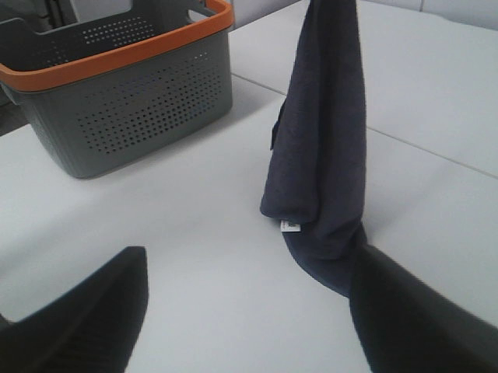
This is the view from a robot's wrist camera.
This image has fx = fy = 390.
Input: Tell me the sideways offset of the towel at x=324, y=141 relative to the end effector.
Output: Right 76 mm.
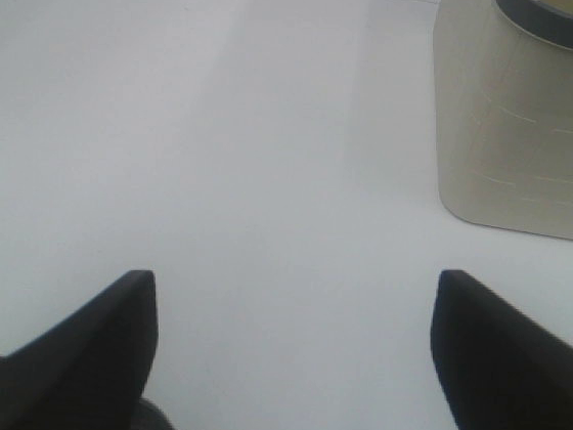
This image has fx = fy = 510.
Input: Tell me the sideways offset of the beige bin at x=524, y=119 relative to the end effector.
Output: Right 156 mm.
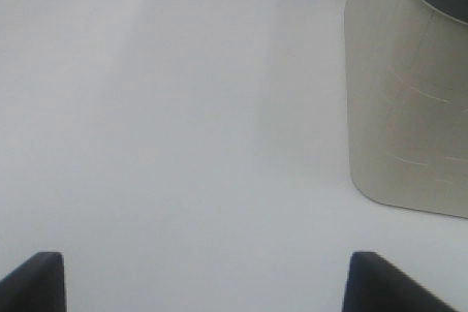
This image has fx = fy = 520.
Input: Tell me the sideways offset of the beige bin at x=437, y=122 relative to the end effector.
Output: Right 163 mm.
